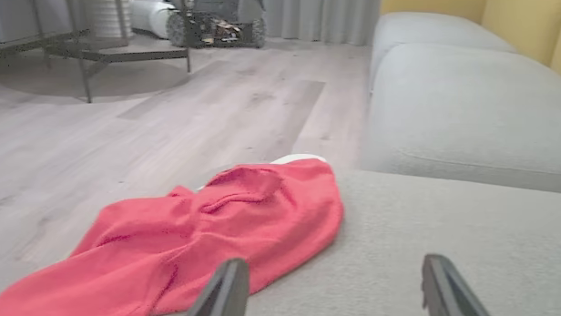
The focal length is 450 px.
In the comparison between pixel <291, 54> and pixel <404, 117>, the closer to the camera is pixel <404, 117>.
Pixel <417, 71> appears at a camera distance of 1.15 m.
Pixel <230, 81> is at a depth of 2.48 m.
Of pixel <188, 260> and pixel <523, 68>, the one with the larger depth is pixel <523, 68>.
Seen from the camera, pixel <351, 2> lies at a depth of 3.78 m.
